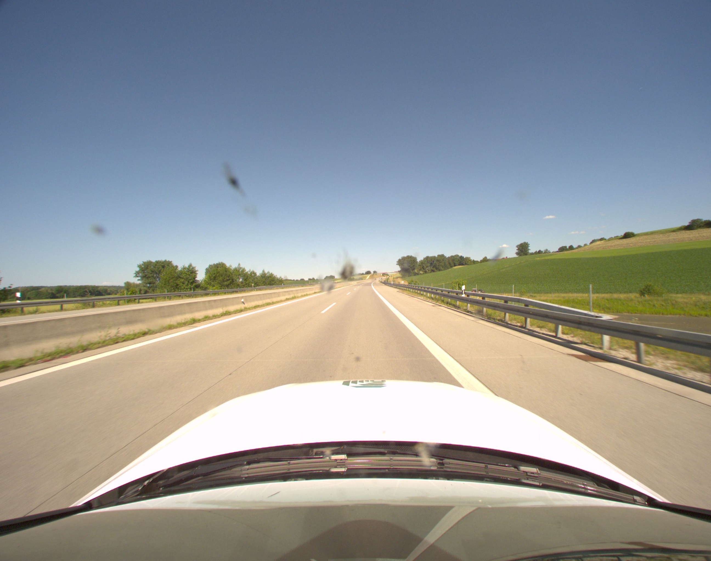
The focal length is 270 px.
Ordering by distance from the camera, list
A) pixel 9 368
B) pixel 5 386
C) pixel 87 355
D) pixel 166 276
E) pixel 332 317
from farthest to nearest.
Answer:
pixel 166 276 > pixel 332 317 > pixel 87 355 > pixel 9 368 > pixel 5 386

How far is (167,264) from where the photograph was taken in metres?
37.6

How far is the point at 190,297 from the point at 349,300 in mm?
21512

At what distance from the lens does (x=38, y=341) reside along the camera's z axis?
5.65 metres

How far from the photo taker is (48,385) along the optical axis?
404 centimetres

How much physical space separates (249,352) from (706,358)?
817cm

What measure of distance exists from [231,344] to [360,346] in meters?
3.25

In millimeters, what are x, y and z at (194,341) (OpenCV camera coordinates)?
(-4385, 1636, 7036)

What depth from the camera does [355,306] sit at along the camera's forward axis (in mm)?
16206

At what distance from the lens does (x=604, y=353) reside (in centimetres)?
517

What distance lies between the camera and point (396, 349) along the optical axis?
5.87 m

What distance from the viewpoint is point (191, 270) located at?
124ft

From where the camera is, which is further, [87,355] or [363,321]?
[363,321]

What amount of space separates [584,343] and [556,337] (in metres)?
0.75

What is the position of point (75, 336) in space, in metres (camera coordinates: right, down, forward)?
(-6.81, 1.36, 6.36)

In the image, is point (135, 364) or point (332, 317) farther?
point (332, 317)

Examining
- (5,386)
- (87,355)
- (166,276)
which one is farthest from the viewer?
(166,276)

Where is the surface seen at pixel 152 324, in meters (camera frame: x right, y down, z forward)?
(-6.70, 1.45, 8.59)

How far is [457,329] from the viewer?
316 inches

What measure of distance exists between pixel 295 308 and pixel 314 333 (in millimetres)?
7975

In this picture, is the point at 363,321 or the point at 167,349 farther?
the point at 363,321

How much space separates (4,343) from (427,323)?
10.1m

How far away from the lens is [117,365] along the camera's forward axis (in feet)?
16.6
